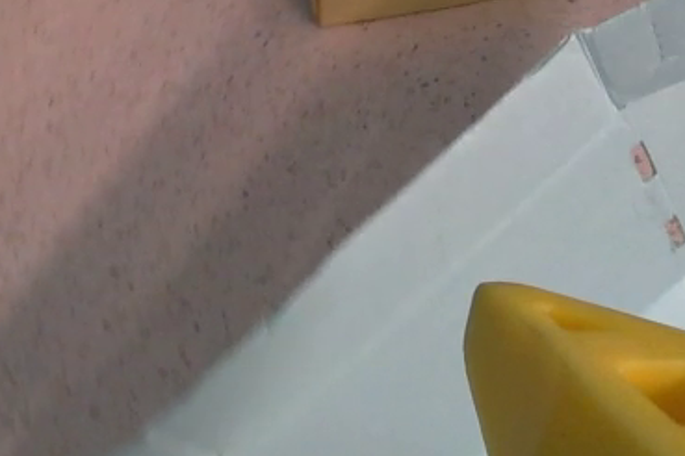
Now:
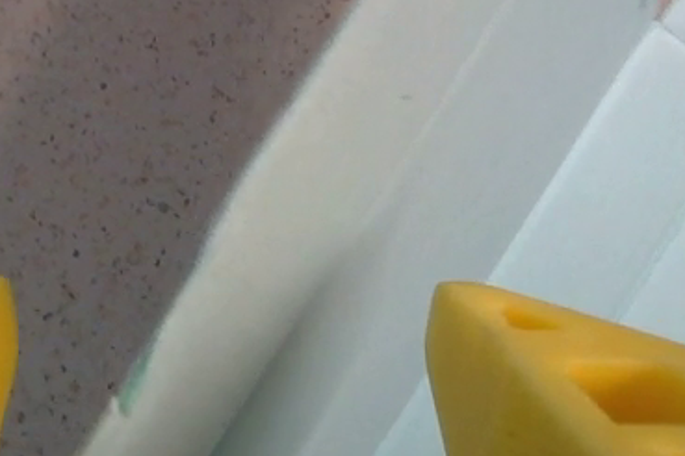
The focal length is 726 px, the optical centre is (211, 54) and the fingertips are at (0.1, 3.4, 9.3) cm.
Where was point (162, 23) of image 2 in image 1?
[303, 151]
